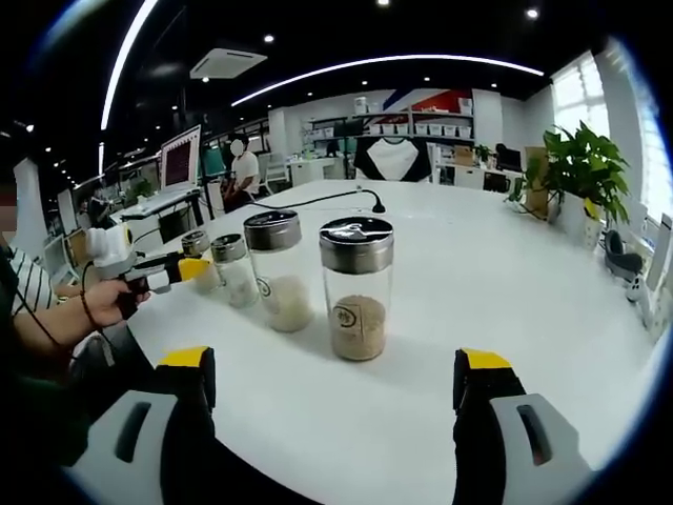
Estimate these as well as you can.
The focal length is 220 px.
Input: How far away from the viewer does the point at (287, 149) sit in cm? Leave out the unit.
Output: 582
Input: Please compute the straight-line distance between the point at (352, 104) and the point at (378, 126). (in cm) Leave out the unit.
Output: 94
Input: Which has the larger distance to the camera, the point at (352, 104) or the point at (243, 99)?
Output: point at (352, 104)
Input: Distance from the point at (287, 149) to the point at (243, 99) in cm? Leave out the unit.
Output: 215
